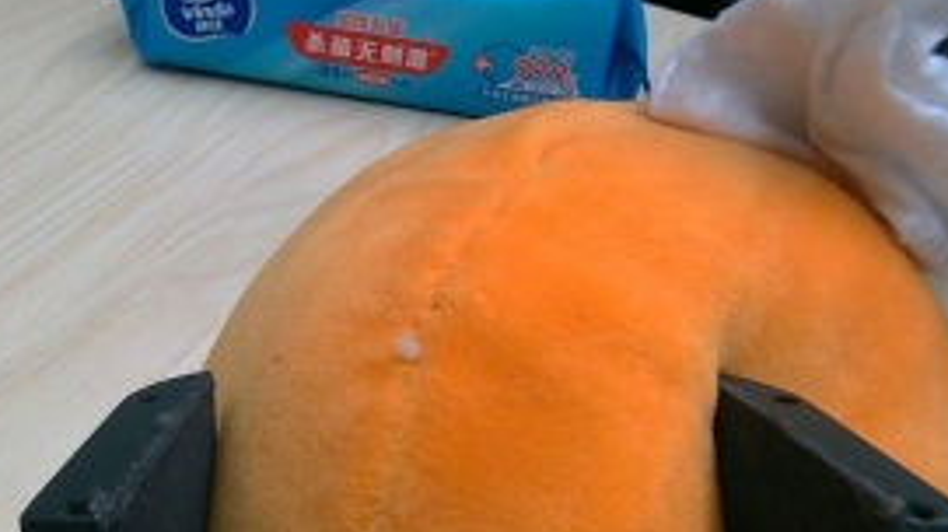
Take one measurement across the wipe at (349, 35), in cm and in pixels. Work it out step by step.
True size: about 19.8 cm
Endpoints: (131, 35), (645, 35)
Size in the image = 645 - 131 = 514 px
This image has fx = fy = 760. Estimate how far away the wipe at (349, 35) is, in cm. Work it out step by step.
Depth = focal length * true size / size in the image = 760 * 19.8 / 514 = 29.3 cm
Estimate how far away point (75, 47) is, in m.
0.314
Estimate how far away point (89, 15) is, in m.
0.336
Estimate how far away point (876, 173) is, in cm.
10.9
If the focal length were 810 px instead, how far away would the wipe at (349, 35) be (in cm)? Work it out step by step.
Depth = focal length * true size / size in the image = 810 * 19.8 / 514 = 31.2 cm
